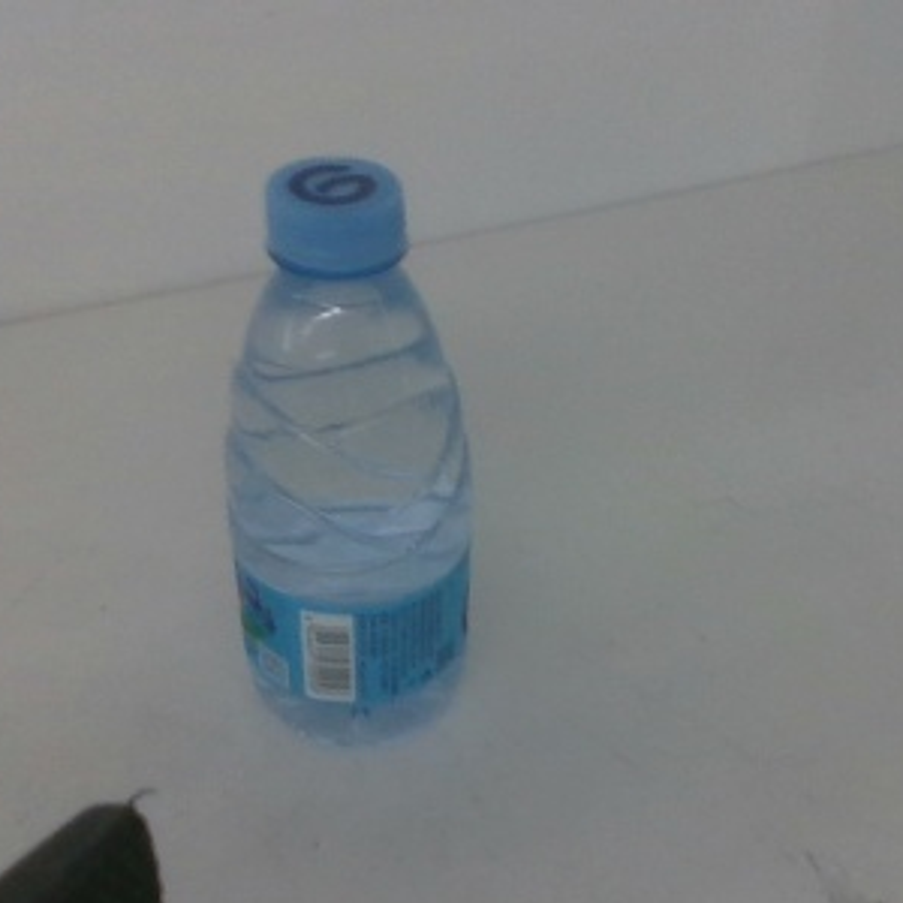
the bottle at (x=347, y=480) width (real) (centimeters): 6.1
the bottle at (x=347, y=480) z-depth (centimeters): 33.5
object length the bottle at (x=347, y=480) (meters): 0.157
